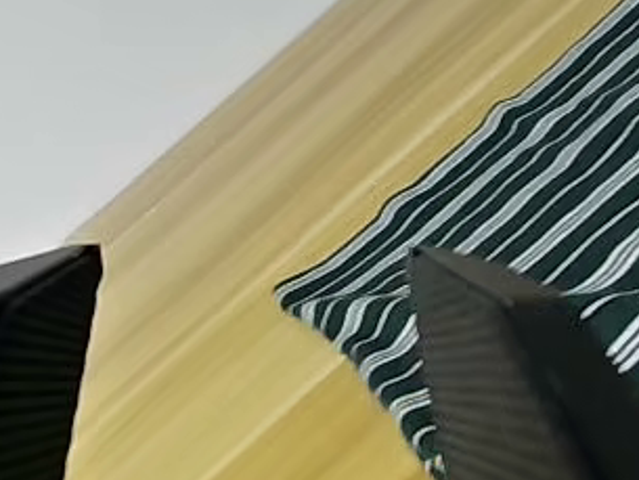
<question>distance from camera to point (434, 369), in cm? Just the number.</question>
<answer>9.8</answer>
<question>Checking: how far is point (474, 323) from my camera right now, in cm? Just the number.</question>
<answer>8.0</answer>
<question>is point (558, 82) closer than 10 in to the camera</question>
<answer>no</answer>
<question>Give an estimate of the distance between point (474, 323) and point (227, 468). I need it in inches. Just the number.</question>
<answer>9.2</answer>
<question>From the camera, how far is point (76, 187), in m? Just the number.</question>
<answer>0.647</answer>
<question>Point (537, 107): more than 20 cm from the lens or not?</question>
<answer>yes</answer>
